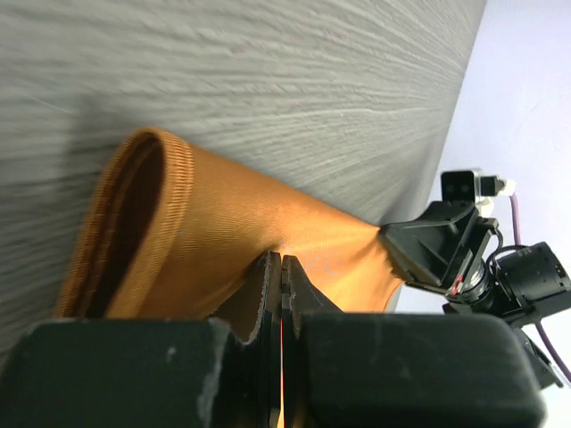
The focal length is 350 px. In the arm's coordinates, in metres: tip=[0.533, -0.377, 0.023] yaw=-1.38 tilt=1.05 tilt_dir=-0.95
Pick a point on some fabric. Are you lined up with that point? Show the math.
Fabric: at (181, 218)
Where the gripper would land, going straight down: (267, 254)
Error right in the image ≈ -0.050 m
Error up in the image ≈ 0.045 m
Image right, in the arm's axes = (cos(yaw), sin(yaw)) = (cos(-1.38), sin(-1.38)) = (0.190, -0.982)
Image up, in the arm's axes = (-sin(yaw), cos(yaw)) = (0.982, 0.190)
Move = error right × image right + error up × image up = -0.050 × (0.190, -0.982) + 0.045 × (0.982, 0.190) = (0.035, 0.058) m
Goal = tip + move = (0.533, -0.377) + (0.035, 0.058) = (0.568, -0.319) m
Length of the move = √(0.035² + 0.058²) = 0.068 m
Lined up (within 0.02 m)? 0.068 ≥ 0.02, so no
